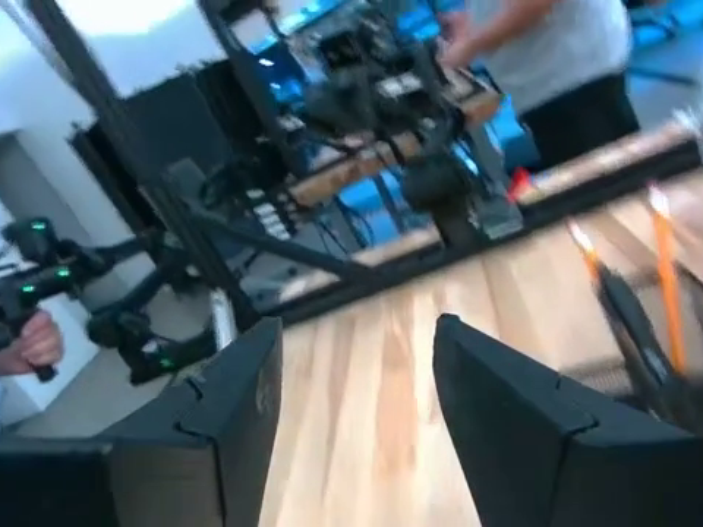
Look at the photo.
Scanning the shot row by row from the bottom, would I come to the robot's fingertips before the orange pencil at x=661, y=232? yes
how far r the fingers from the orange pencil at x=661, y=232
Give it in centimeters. 29.4
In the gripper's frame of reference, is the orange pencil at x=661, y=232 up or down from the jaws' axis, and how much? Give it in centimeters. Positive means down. 3.4
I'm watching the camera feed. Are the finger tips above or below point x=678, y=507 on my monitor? above
